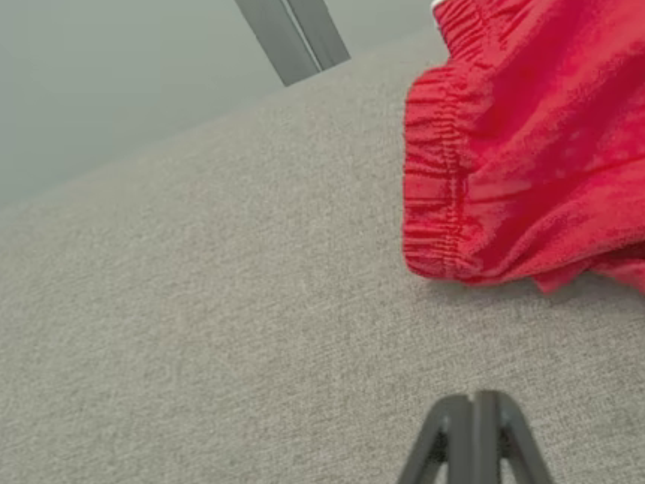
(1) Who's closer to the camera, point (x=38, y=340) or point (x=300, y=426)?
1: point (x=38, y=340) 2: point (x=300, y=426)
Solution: 2
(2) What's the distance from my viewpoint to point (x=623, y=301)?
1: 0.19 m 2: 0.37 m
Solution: 1
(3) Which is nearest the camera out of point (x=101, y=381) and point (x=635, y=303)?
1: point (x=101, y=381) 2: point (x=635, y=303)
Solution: 2
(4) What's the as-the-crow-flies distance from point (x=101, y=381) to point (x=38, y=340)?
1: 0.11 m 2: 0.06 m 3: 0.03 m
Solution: 2
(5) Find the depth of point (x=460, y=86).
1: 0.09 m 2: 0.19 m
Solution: 2
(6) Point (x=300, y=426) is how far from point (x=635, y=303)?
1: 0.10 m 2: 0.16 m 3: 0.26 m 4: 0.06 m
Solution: 1
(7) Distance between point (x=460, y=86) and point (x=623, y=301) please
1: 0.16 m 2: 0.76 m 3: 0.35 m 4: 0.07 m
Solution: 4
